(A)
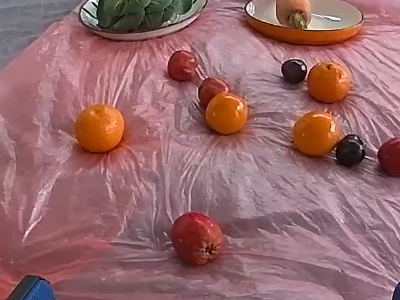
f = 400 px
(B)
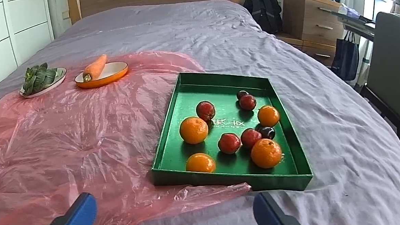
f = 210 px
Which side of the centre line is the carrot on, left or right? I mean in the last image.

left

